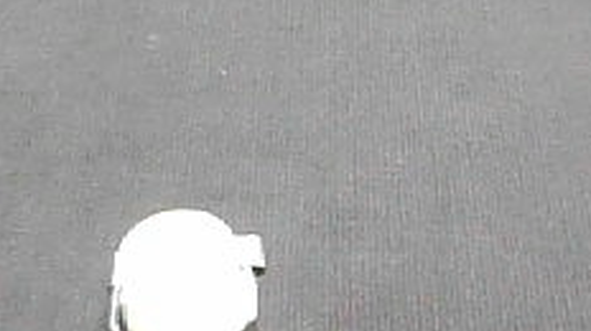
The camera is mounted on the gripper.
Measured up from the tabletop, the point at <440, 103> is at 0.000 meters.
